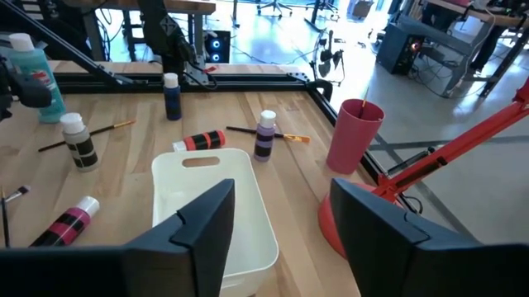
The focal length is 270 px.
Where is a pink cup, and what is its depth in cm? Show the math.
Pixel: (355, 130)
Edge pixels: (335, 131), (369, 142)
Size in pixels = √((369 − 335)² + (142 − 131)²) = 36 px
True size ≈ 6.3 cm
Distance from the camera = focal length × true size ÷ size in pixels = 270 × 6.3 ÷ 36 = 47.2 cm
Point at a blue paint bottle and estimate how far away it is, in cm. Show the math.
Pixel: (171, 87)
Edge pixels: (170, 72), (173, 119)
Size in pixels = √((173 − 170)² + (119 − 72)²) = 47 px
True size ≈ 10.1 cm
Distance from the camera = focal length × true size ÷ size in pixels = 270 × 10.1 ÷ 47 = 58.0 cm
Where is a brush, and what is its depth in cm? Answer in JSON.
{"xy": [111, 127], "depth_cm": 54.3}
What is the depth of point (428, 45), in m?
3.19
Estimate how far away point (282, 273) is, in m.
0.35
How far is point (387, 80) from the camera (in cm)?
316.2
